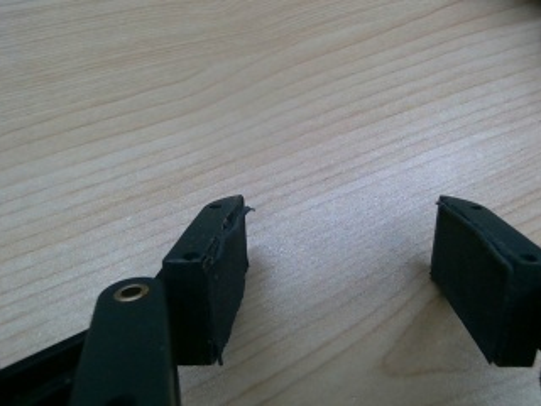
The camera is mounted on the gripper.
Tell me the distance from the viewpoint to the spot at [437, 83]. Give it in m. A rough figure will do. The depth is 0.14 meters.
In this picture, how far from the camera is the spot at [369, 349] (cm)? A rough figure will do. The depth is 10 centimeters.
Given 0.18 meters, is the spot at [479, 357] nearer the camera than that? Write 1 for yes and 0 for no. 1
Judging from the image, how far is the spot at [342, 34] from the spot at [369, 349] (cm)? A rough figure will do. I get 13 centimeters.
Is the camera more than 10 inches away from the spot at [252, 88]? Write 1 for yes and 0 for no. 0
